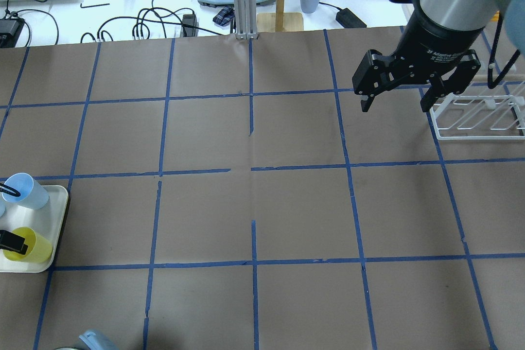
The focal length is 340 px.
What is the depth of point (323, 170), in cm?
86.9
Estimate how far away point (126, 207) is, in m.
0.86
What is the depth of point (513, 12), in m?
0.24
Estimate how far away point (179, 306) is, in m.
0.75
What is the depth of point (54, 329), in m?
0.75
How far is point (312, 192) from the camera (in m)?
0.85
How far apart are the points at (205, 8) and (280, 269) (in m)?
0.97
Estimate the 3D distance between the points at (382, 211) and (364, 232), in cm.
7.0
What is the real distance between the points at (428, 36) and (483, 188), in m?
0.62
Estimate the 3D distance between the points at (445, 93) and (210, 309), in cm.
60.7
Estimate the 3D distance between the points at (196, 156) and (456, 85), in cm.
61.5
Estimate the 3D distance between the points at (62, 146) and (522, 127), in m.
1.23
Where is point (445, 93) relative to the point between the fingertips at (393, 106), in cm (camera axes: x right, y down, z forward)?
5.2, -0.8, -4.8
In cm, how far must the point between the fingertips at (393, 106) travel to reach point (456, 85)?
8.5
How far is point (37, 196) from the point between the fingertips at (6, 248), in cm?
13.6
